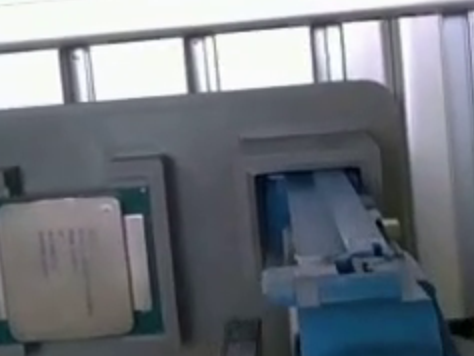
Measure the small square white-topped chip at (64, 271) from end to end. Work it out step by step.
Physical size ≈ 4.3 cm
Edge pixels: (57, 198), (71, 339)
Apparent size = √((71 - 57)² + (339 - 198)²) = 142 px
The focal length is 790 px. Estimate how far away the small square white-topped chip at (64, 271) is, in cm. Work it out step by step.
Distance = focal length × physical size / apparent size = 790 × 4.3 / 142 = 23.9 cm
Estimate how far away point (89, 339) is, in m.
0.245
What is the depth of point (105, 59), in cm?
24.5
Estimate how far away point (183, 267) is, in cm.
24.2
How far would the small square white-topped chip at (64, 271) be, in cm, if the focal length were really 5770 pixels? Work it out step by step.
Distance = focal length × physical size / apparent size = 5770 × 4.3 / 142 = 174.7 cm
